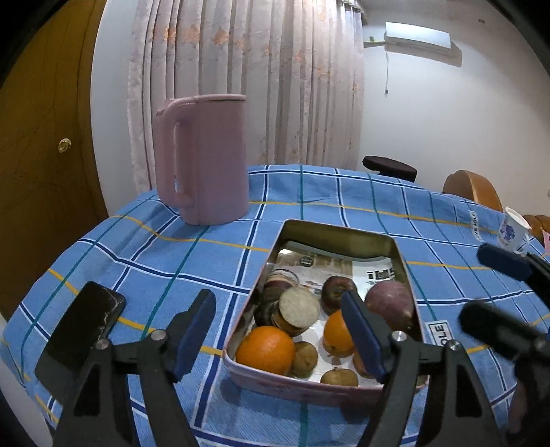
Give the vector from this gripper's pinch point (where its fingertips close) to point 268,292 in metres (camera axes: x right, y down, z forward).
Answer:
(-0.007, 0.015, 0.055)

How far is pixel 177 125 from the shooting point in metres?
0.260

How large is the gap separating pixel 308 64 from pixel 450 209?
1.420 metres

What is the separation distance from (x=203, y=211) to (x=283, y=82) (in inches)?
50.00

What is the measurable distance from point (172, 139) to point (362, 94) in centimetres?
261.4

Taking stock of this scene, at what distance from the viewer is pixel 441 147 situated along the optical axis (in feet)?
5.780

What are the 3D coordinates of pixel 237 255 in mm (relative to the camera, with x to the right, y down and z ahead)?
(-52, 24, 275)

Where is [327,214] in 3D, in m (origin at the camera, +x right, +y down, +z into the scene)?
(0.094, -0.042, 0.388)

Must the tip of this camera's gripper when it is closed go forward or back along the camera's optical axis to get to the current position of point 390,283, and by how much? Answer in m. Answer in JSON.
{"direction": "forward", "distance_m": 0.031}

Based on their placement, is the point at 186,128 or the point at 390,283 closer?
the point at 390,283

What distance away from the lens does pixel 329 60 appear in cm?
133.3

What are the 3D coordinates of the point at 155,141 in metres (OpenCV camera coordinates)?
(-0.158, -0.124, 0.222)

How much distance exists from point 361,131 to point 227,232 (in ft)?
8.569

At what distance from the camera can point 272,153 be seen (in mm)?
1323

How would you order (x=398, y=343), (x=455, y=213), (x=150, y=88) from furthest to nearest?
(x=150, y=88) → (x=455, y=213) → (x=398, y=343)

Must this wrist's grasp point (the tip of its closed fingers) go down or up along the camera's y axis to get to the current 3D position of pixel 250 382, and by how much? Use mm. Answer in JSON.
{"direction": "down", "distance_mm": 65}

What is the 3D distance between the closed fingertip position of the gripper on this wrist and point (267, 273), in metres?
0.079

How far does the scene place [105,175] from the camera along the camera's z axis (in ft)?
2.112

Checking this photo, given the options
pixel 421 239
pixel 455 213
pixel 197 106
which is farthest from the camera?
pixel 455 213

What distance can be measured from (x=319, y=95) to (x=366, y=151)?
1.219 meters

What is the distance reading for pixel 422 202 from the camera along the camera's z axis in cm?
39.5

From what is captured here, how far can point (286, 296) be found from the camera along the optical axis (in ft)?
0.522

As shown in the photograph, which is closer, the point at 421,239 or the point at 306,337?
the point at 306,337

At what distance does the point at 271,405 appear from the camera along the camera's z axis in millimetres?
121

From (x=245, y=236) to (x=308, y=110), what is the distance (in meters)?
1.447

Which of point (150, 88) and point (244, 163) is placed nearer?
point (244, 163)

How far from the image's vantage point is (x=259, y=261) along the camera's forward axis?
10.53 inches
